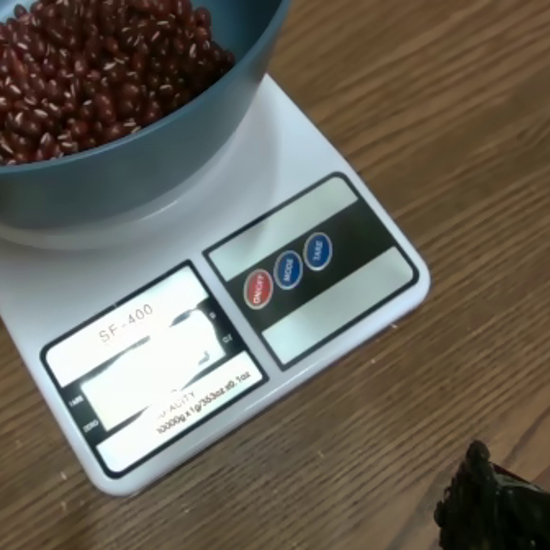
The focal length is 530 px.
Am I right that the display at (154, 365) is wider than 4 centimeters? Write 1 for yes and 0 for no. 1
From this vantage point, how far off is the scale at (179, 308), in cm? ~20 centimeters.
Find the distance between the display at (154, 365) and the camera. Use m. ~0.20 meters.
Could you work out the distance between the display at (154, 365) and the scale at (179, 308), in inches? ~1 inch.
